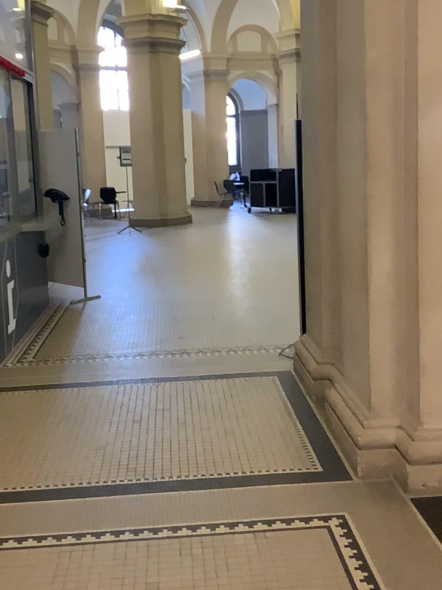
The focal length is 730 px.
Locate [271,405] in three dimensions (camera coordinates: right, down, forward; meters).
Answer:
(0.31, 0.67, 4.56)

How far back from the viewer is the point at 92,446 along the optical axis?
13.1ft

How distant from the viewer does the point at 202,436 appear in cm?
411

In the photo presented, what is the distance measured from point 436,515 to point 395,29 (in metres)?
2.13

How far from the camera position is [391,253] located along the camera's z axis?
339cm

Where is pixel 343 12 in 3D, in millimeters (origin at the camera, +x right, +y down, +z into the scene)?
(663, -1521, 3836)

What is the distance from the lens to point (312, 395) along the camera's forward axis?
448cm

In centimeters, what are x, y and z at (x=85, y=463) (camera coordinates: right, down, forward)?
(-69, 86, 380)

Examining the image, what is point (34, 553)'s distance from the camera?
118 inches

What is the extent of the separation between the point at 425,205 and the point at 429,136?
1.00ft

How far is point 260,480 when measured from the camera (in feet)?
11.7

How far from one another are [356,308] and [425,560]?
1340 mm

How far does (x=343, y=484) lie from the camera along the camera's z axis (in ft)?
11.5

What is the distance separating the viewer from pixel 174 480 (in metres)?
3.59

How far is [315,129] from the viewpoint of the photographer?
451cm
